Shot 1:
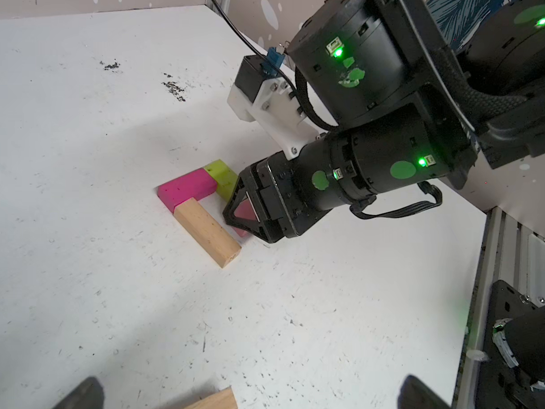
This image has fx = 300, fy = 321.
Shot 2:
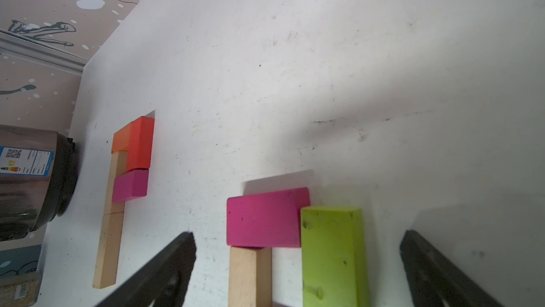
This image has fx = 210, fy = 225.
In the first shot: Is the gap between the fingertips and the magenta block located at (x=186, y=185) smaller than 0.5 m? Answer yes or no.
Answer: yes
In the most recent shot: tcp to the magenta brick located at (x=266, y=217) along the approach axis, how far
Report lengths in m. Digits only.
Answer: 0.028
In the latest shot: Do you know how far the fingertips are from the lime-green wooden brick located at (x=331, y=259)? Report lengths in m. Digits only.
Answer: 0.020
